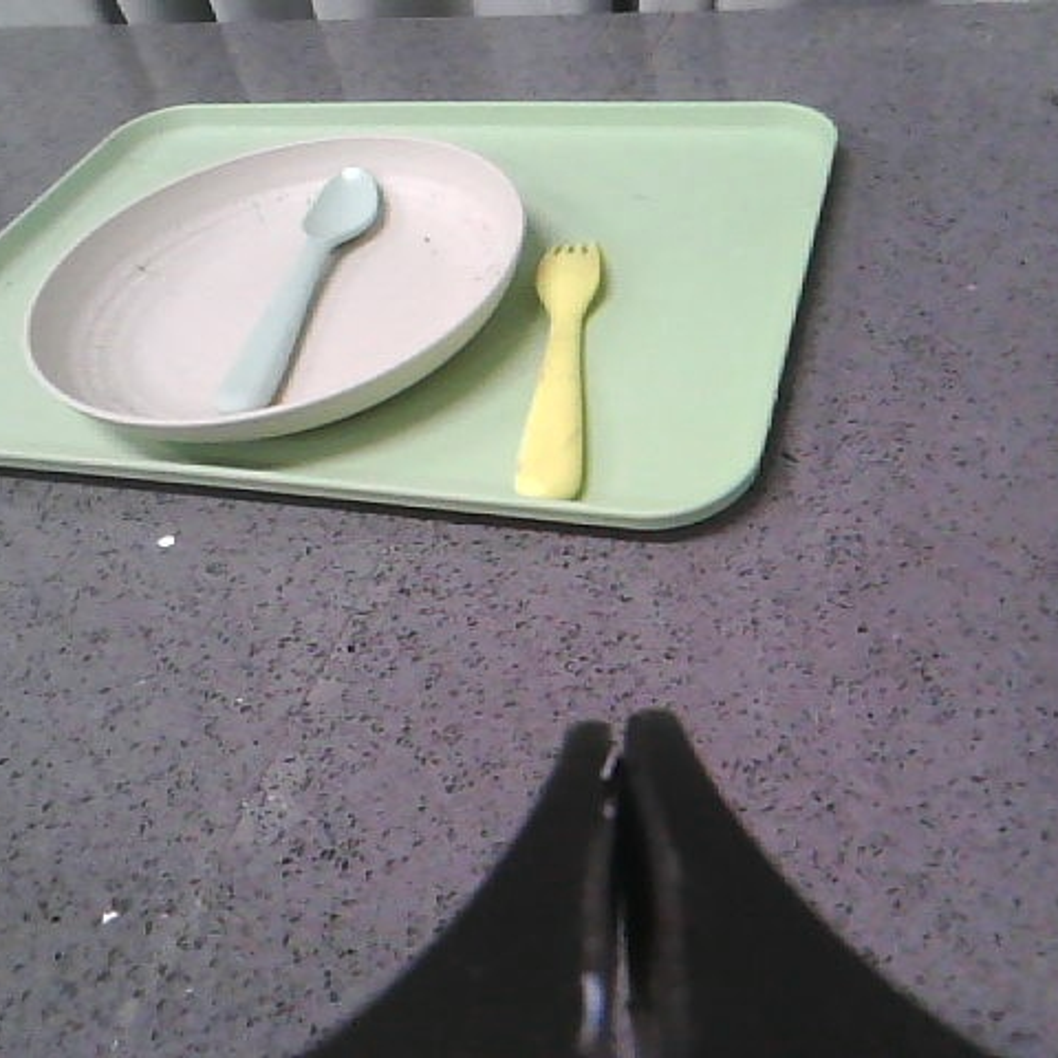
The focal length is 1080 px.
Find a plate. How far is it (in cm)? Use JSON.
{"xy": [142, 320], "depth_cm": 45.2}
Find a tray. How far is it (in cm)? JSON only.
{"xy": [699, 197], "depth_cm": 47.7}
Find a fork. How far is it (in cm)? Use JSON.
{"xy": [567, 276], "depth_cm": 43.5}
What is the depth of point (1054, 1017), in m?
0.23
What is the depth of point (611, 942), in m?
0.08
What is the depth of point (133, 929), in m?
0.27
